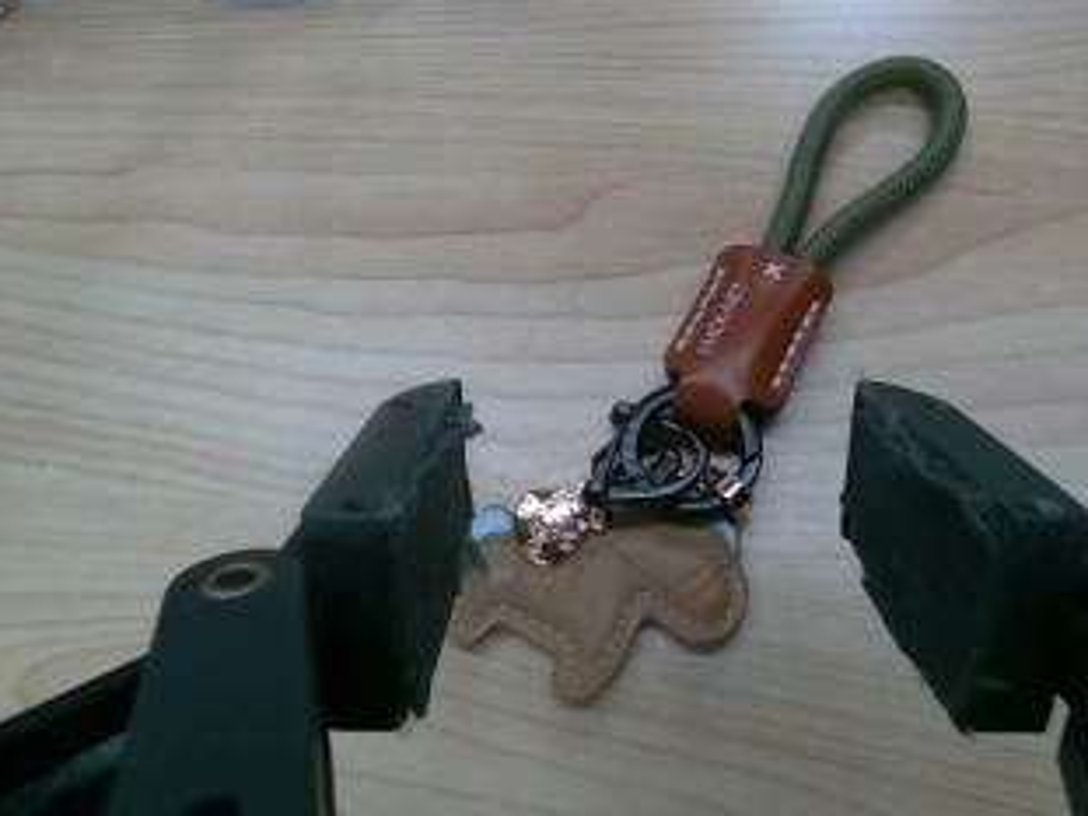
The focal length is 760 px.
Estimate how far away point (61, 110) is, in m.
0.220
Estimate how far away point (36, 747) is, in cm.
6.2
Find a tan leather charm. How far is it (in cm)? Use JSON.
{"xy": [743, 334], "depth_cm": 15.0}
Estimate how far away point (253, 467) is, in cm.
16.8
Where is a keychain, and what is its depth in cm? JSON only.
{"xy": [610, 548], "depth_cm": 14.5}
